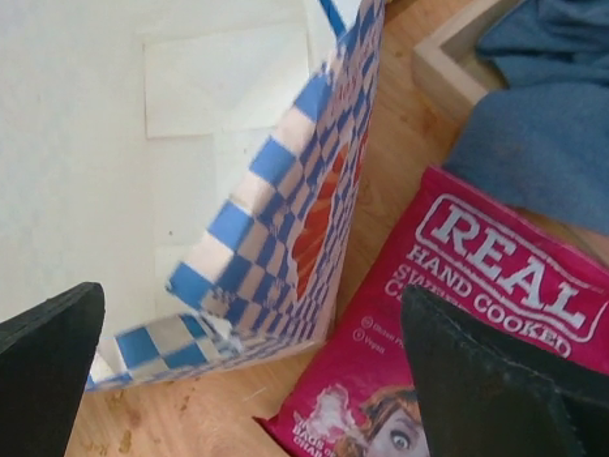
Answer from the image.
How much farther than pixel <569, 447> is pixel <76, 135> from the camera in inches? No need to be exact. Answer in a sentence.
My estimate is 11 inches.
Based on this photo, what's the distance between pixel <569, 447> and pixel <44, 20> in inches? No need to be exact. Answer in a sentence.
My estimate is 14 inches.
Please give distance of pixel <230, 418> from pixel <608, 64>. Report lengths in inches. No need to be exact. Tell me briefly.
approx 15 inches
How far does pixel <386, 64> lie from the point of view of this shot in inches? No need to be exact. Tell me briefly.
Maybe 18 inches.
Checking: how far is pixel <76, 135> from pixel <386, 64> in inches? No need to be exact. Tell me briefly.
Around 11 inches, point to point.
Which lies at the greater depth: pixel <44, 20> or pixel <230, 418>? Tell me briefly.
Pixel <230, 418>, I'd say.
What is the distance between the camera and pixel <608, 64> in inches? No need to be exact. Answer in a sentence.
It's roughly 15 inches from the lens.
